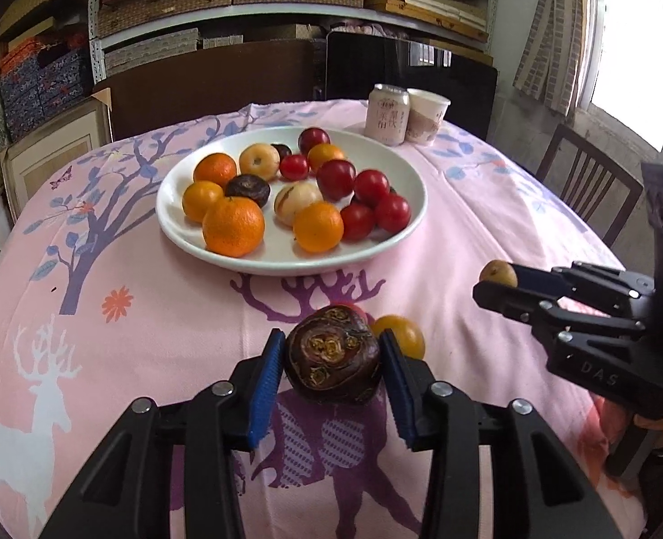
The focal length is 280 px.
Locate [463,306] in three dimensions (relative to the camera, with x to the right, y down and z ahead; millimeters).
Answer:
(101, 29, 194)

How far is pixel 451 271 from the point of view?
0.219 m

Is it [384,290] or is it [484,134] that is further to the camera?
[484,134]

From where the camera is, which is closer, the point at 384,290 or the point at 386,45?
the point at 384,290

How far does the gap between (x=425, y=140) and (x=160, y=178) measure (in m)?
0.395

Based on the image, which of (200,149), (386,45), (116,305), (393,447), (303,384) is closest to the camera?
(303,384)

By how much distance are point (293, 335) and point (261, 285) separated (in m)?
0.088

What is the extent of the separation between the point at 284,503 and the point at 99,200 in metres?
0.380

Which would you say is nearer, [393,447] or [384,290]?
[393,447]

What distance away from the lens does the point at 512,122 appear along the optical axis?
1148mm

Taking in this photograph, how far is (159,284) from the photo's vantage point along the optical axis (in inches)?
7.23

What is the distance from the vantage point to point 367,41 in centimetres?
79.5

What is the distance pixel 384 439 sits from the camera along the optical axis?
0.427 feet

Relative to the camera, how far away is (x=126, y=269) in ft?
0.622

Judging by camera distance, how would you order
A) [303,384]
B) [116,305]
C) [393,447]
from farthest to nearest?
1. [116,305]
2. [393,447]
3. [303,384]

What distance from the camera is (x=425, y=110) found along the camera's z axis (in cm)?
35.6

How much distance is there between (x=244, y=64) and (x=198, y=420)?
44.24 inches

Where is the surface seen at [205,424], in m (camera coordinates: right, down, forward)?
(-0.034, 0.042, 0.061)

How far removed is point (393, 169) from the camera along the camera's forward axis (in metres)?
0.285

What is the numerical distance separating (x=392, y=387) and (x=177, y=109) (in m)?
1.133

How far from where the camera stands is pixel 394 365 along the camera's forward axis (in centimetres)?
9.4

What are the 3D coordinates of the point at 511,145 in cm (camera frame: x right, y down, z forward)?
(101.9, -70.2, 121.6)

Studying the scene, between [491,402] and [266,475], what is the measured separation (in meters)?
0.142
